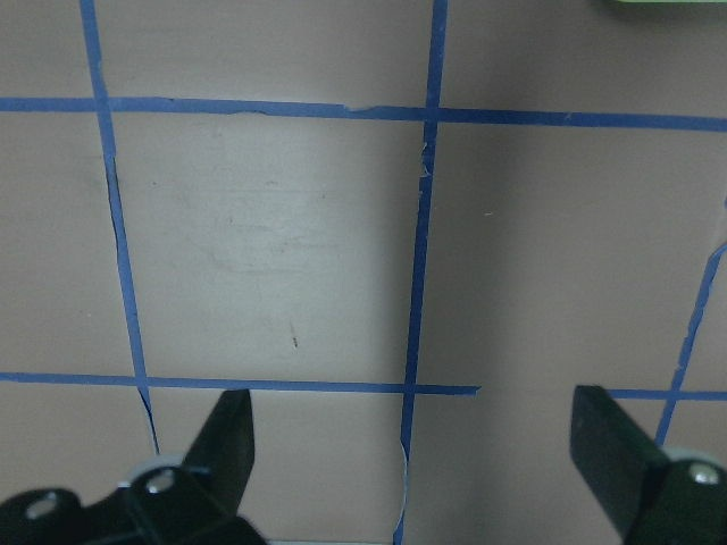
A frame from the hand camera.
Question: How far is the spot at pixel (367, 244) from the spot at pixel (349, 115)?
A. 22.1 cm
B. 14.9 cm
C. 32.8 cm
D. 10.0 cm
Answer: D.

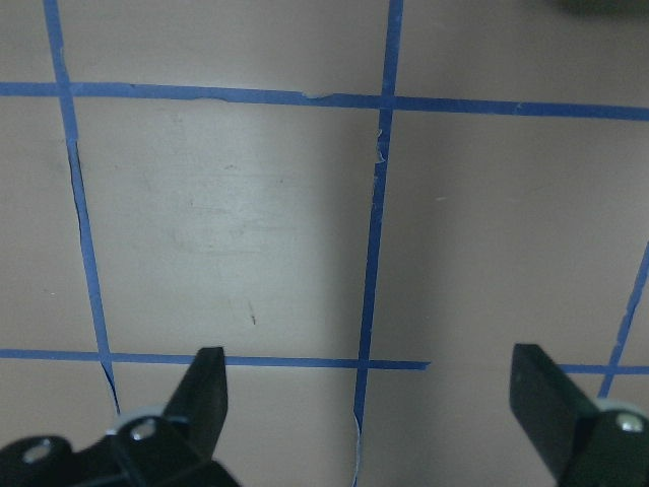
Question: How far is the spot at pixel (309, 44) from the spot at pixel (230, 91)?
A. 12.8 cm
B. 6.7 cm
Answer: B.

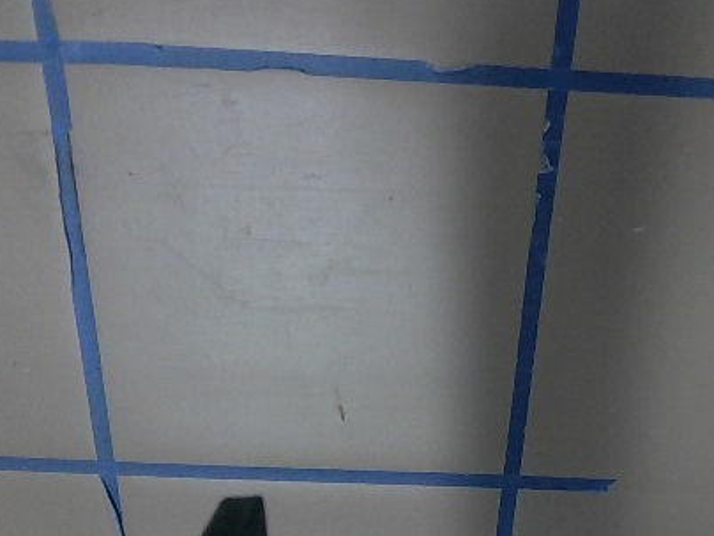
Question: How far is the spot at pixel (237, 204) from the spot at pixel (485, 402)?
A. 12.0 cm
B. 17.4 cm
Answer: B.

